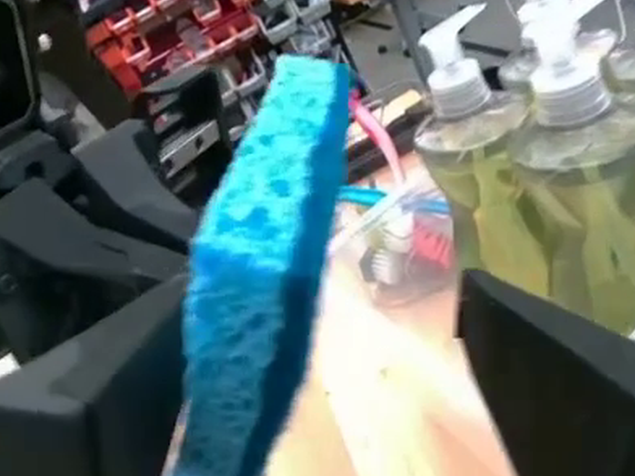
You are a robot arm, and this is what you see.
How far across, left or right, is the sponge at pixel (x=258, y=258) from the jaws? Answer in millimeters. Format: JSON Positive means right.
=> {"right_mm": -12}
